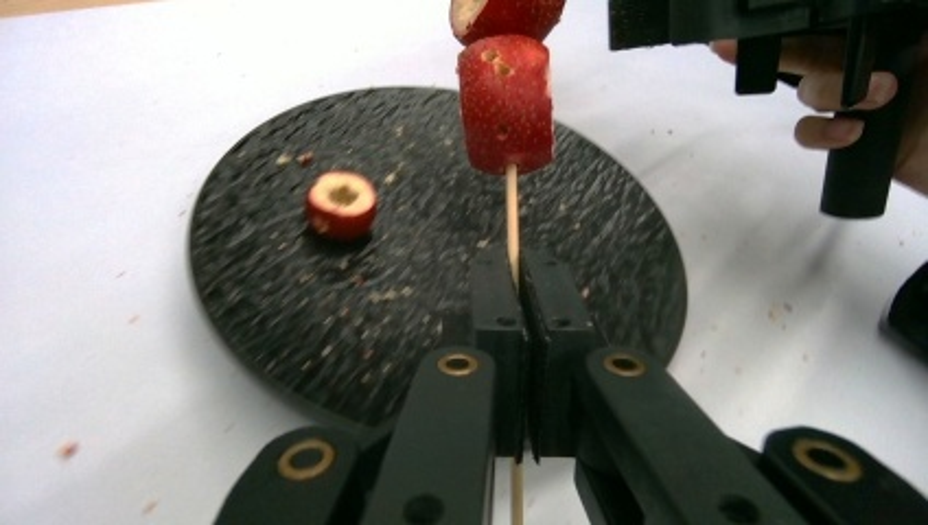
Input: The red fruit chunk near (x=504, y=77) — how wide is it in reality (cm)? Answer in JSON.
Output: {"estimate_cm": 1.9}
